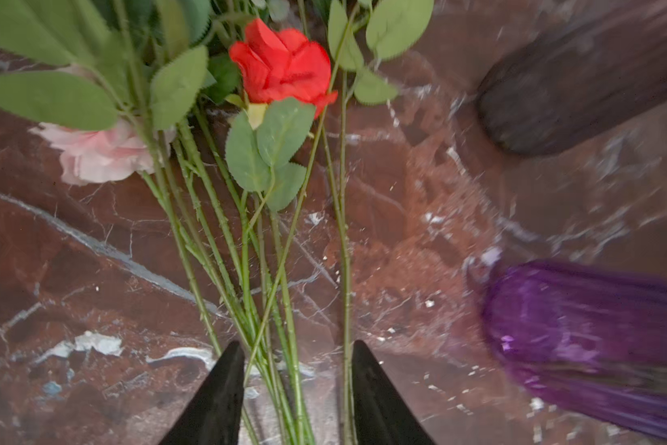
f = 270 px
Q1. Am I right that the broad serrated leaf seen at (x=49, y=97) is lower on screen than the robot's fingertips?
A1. no

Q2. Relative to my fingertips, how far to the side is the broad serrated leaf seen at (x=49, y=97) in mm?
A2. 121 left

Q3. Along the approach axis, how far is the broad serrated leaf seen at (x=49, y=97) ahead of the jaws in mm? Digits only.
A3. 82

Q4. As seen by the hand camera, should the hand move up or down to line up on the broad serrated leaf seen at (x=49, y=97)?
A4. up

